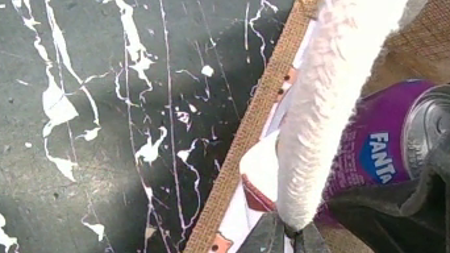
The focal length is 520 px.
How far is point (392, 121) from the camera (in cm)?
20.6
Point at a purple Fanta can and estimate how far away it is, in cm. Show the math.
Pixel: (399, 121)
Opposite edges: (343, 191), (435, 85)
Size in pixels = √((435 − 343)² + (191 − 85)²) = 140 px
Real size ≈ 5.7 cm
Depth = focal length × real size / size in pixels = 520 × 5.7 / 140 = 21.2 cm
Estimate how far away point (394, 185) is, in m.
0.18
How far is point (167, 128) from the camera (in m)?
0.27
